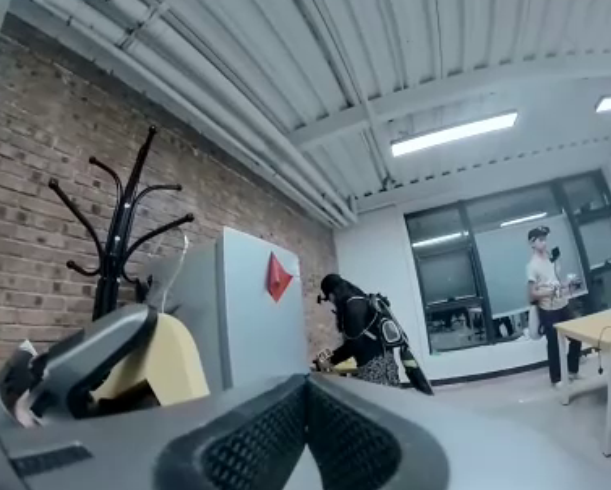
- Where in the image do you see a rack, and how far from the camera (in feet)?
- (120,227), 1.8 feet
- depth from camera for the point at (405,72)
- Approximately 5.4 feet.
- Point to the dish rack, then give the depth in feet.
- I can't see the dish rack here.
